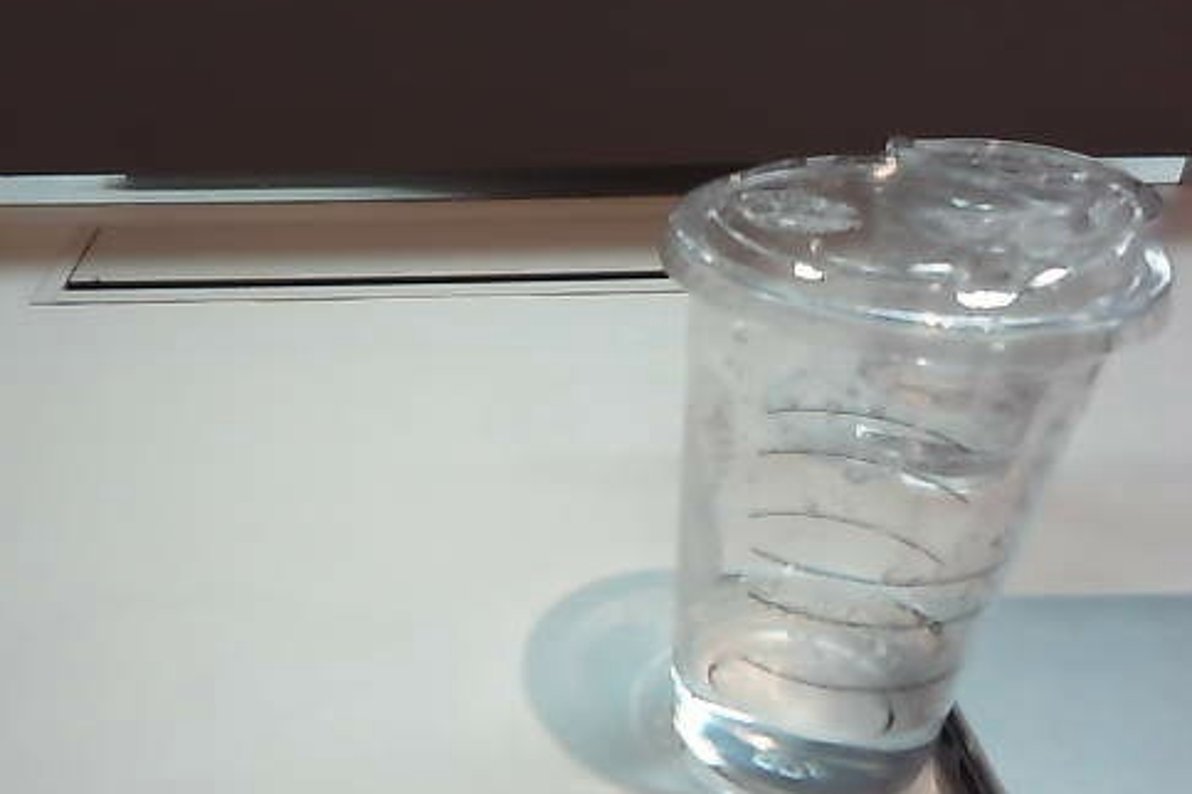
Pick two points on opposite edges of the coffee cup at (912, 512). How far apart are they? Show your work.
Real size: about 15.8 cm
Edges: (908, 786), (918, 140)
Size in pixels = sqrt((918 - 908)^2 + (786 - 140)^2) = 646 px
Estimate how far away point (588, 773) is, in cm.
30.1
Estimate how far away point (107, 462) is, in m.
0.441
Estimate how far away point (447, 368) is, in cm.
50.9
